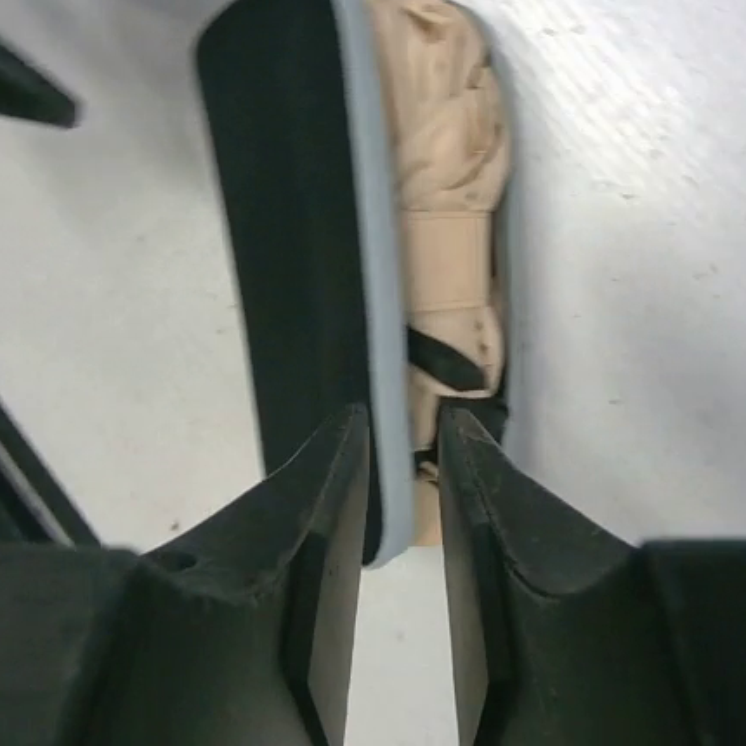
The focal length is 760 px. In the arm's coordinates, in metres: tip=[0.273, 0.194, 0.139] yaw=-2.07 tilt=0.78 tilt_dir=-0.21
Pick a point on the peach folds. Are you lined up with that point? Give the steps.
Peach folds: pixel (441, 122)
Where the gripper would land if lowered vertically: (480, 353)
Gap right in the picture ≈ -0.011 m
Gap up in the picture ≈ 0.069 m
Picture right, in the arm's axes = (cos(yaw), sin(yaw)) = (cos(-2.07), sin(-2.07)) = (-0.479, -0.878)
Picture up, in the arm's axes = (-sin(yaw), cos(yaw)) = (0.878, -0.479)
Move = gap right * picture right + gap up * picture up = -0.011 * (-0.479, -0.878) + 0.069 * (0.878, -0.479) = (0.066, -0.023) m
New position = tip + move = (0.273, 0.194) + (0.066, -0.023) = (0.339, 0.171) m
Distance to move = sqrt(0.066^2 + (-0.023)^2) = 0.070 m
Lined up (within 0.02 m)? 0.070 >= 0.02, so no
